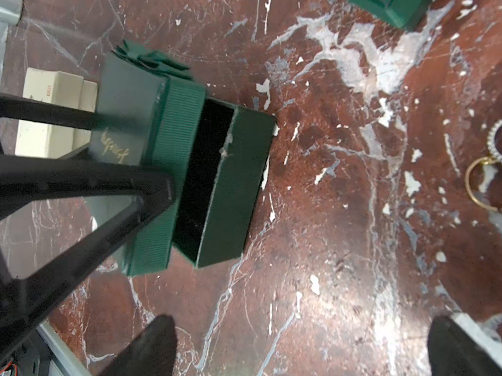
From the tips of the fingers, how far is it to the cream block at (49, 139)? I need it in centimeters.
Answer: It measures 29.9 centimeters.
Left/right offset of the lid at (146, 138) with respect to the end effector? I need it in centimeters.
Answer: I'd say 6.4 centimeters left.
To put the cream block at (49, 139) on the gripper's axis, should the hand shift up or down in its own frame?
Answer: Move the gripper down.
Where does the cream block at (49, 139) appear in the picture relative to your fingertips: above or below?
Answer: The cream block at (49, 139) appears above the fingertips in the picture.
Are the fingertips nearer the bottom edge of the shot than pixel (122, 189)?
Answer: Yes.
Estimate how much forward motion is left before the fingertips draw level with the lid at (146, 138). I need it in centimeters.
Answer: Still 5.5 centimeters.
